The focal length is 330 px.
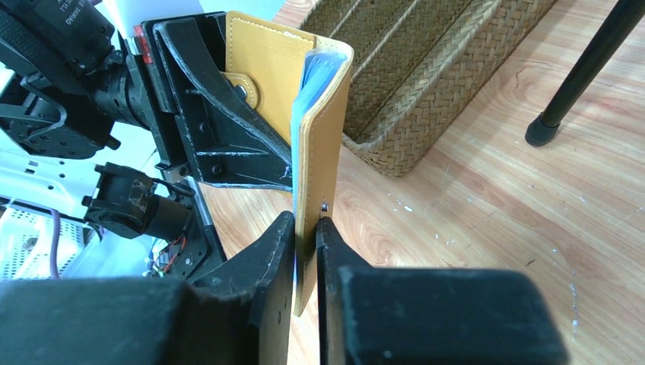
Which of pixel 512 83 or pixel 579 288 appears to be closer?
pixel 579 288

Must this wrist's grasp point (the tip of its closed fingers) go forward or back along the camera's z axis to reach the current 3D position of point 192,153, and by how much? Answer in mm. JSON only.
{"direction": "forward", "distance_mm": 52}

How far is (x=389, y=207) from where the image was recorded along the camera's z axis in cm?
31.7

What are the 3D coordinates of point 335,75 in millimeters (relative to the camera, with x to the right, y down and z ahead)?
(6, -40, 123)

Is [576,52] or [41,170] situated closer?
[576,52]

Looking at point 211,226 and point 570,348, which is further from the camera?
point 211,226

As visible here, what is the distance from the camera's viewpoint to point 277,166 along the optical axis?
0.195 meters

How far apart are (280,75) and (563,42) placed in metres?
0.258

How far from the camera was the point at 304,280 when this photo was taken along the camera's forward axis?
134mm

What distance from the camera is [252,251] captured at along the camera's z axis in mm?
100

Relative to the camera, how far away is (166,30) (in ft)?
0.548

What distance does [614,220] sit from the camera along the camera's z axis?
0.689ft

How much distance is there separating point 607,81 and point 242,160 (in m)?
0.276

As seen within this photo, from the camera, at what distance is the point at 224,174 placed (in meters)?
0.217

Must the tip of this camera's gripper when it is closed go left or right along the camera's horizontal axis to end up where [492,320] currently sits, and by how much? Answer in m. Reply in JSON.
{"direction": "right", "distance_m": 0.022}

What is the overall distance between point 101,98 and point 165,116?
0.078 metres

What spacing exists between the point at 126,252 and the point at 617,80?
75.0 centimetres

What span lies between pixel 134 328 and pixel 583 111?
314 millimetres

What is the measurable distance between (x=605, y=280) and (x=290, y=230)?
20.9 cm

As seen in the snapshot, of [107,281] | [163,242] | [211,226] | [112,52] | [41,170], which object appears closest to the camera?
[107,281]

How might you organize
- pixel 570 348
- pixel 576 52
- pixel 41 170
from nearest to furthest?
1. pixel 570 348
2. pixel 576 52
3. pixel 41 170

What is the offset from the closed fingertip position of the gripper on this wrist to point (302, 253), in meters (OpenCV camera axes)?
(-0.001, 0.010, -0.024)

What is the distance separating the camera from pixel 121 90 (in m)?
0.221

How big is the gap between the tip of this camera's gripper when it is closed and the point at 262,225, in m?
0.282

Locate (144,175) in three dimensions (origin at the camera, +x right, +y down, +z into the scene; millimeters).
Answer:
(-248, -7, 460)

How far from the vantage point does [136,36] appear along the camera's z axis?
0.570ft

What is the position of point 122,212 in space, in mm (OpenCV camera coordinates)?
(-255, 42, 421)
